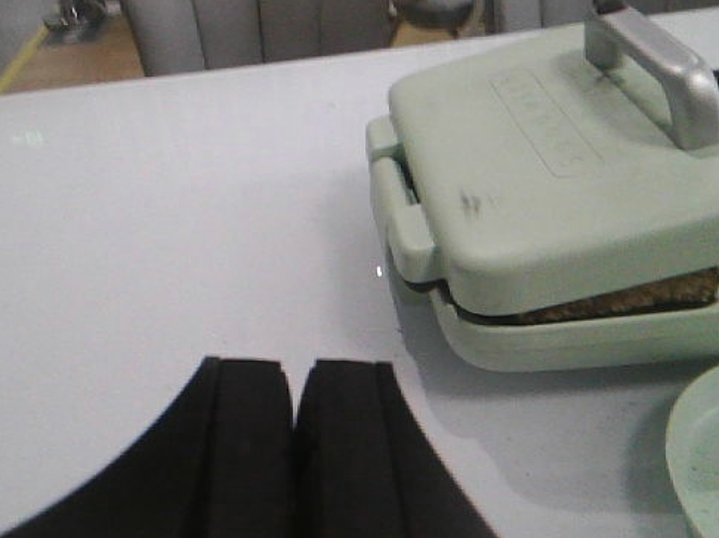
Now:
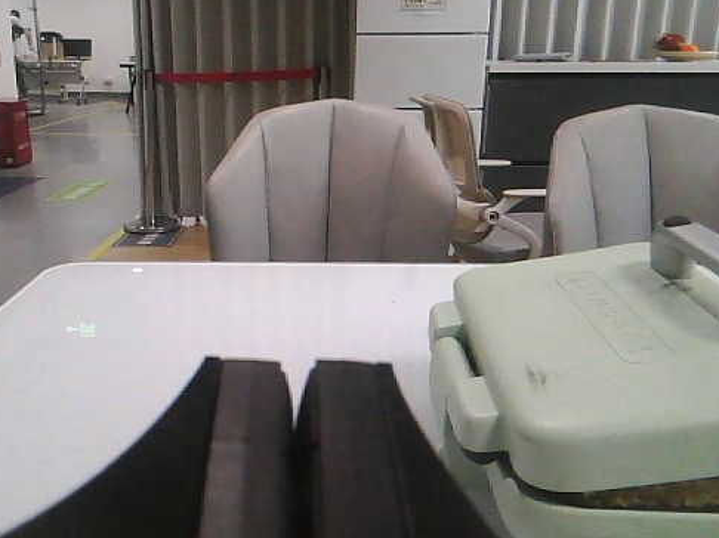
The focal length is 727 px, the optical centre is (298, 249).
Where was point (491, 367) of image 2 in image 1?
[427, 192]
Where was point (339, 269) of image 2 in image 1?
[274, 70]
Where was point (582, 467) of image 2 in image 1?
[514, 293]
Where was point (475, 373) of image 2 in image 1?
[413, 198]
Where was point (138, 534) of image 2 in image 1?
on the gripper
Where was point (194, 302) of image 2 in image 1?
[127, 130]
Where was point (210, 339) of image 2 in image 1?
[150, 172]
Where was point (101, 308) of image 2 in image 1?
[30, 150]
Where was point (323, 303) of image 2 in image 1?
[261, 114]
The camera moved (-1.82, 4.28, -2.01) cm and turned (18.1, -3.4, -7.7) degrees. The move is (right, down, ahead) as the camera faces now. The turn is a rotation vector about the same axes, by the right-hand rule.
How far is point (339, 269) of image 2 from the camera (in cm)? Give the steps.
In image 1: (274, 70)
Lens distortion: small
With the camera's turn undone = (274, 70) rotated by (-18.1, 3.4, 7.7) degrees = (326, 304)
Parallax in y = 304 - 269 = 35 px
Pixels from centre = 304 - 249 = 55 px
Depth = (focal length × move down - pixels from centre × move ahead) / parallax = (727 × 4.28 - 55 × (-2.01)) / 35 = (3111.56 - (-110.55)) / 35 = 3222.11 / 35 = 92.1 cm
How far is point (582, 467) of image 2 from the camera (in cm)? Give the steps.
In image 1: (514, 293)
Lens distortion: small
With the camera's turn undone = (514, 293) rotated by (-18.1, 3.4, 7.7) degrees = (557, 575)
Parallax in y = 575 - 467 = 108 px
Pixels from centre = 575 - 249 = 326 px
Depth = (focal length × move down - pixels from centre × move ahead) / parallax = (727 × 4.28 - 326 × (-2.01)) / 108 = (3111.56 - (-655.26)) / 108 = 3766.82 / 108 = 34.9 cm
